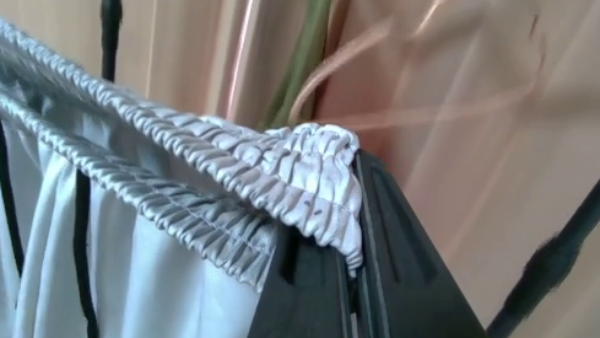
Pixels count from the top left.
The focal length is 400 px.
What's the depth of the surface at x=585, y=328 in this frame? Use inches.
It's 21.9 inches away.
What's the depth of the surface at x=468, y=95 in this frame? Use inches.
It's 19.8 inches away.
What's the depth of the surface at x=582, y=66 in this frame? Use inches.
It's 16.9 inches away.
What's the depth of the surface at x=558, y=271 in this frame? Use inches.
It's 13.9 inches away.
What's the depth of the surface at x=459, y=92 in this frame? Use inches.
It's 20.0 inches away.
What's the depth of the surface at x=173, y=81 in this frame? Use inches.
It's 27.9 inches away.
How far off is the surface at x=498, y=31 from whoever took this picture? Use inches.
18.0 inches or so.
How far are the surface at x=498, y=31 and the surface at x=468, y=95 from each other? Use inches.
It's about 3.2 inches.
